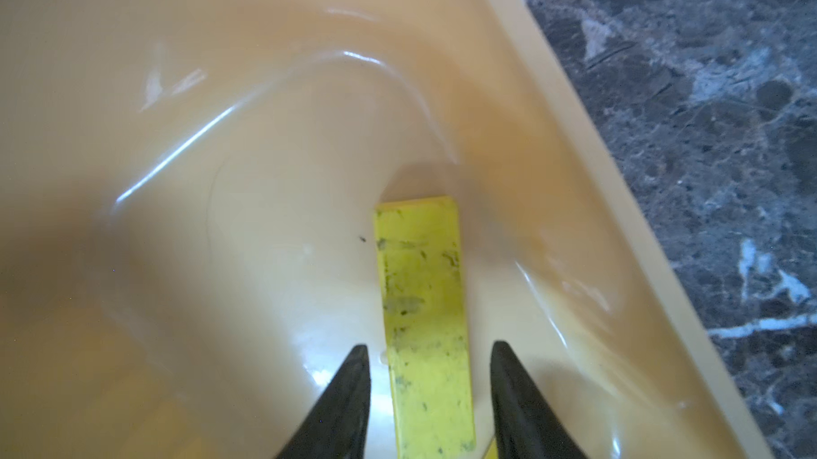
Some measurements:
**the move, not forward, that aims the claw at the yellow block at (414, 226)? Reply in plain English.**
Centering the claw on the yellow block at (414, 226) means moving it 0.6 centimetres left and 2.9 centimetres up.

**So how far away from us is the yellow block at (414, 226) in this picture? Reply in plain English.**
Looking through the camera, the yellow block at (414, 226) is about 10.5 centimetres away.

